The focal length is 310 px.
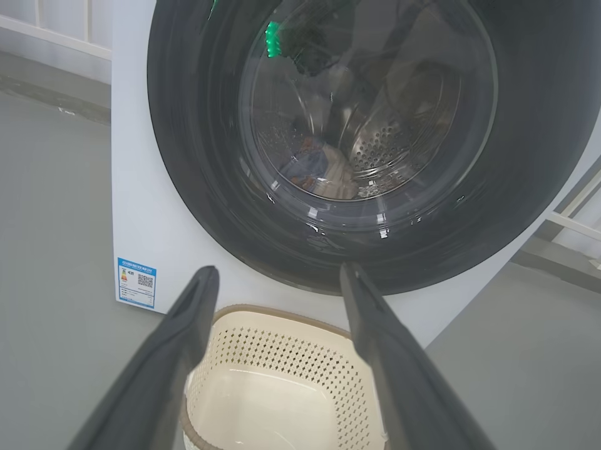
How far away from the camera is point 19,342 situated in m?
0.453

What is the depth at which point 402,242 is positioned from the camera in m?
0.407

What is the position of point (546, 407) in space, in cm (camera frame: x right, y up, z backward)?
(55.1, -40.8, -69.0)

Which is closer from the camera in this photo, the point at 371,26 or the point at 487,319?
the point at 371,26

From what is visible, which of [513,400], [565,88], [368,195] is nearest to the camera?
[565,88]

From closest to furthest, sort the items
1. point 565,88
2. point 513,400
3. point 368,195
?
point 565,88 → point 368,195 → point 513,400

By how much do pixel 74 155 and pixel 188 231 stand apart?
683 mm

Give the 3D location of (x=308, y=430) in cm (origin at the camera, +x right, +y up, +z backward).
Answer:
(1.4, -33.5, -50.5)

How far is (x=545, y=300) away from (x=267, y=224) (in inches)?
45.62

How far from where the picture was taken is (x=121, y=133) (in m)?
0.371

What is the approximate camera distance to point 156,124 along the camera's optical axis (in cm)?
33.9

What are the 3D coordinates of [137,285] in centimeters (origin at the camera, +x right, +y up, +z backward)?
(-28.0, -10.5, -52.1)

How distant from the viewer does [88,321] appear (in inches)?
20.36

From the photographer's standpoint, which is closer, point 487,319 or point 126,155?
point 126,155

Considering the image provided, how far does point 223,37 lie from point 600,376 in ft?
3.953

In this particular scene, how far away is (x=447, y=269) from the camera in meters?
0.401

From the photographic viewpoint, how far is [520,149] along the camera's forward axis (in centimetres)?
33.2

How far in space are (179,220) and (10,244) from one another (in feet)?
1.432

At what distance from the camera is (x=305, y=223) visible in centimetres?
42.2

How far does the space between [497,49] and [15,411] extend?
72.0cm

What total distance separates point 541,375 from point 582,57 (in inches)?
31.31

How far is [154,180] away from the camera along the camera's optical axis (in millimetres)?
404

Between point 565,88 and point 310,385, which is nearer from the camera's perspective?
point 565,88
